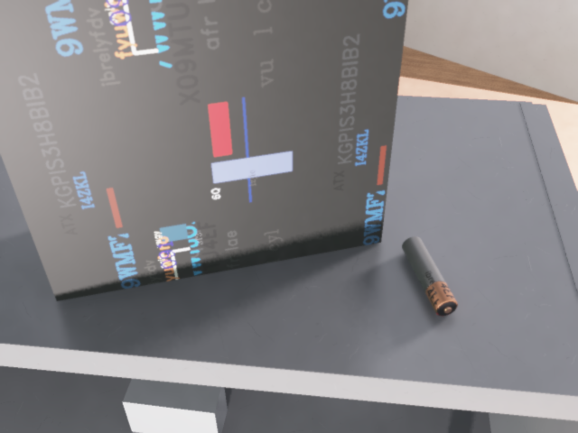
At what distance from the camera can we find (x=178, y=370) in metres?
0.277

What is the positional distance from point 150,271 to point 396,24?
15.7 centimetres

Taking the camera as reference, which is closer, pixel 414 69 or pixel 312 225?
pixel 312 225

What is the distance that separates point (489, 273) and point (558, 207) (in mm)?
69

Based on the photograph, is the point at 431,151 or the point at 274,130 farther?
the point at 431,151

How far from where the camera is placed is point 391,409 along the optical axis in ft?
1.507

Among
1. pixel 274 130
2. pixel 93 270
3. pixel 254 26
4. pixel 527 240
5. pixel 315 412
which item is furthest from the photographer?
pixel 315 412

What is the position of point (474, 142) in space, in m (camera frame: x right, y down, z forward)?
(0.116, -0.047, 0.393)

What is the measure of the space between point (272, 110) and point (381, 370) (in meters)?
0.118

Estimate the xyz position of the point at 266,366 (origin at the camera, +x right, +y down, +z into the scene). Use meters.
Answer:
(-0.009, 0.064, 0.268)

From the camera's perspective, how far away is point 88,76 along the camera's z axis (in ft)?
0.754

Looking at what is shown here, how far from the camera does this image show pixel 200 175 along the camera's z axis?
10.64 inches

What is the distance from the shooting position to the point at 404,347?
10.81 inches

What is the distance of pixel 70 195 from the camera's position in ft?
0.856

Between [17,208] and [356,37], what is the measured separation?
216 millimetres

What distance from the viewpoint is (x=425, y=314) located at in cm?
28.9

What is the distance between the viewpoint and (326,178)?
0.288 metres
